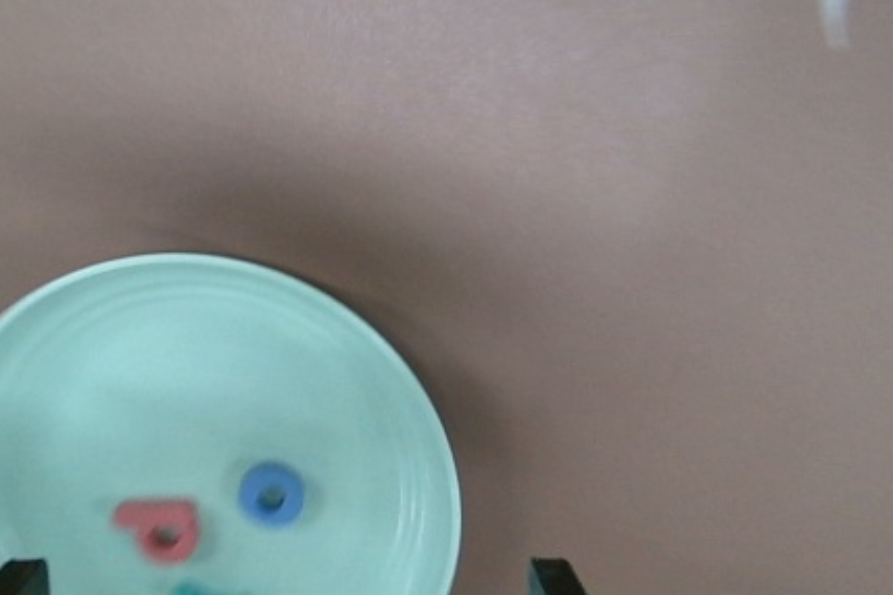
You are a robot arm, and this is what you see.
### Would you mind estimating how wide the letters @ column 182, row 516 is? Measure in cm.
2.7cm

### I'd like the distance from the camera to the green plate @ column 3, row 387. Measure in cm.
30.6cm

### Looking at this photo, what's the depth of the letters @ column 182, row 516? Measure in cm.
31.9cm

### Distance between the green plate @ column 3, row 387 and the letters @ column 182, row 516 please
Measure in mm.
85mm

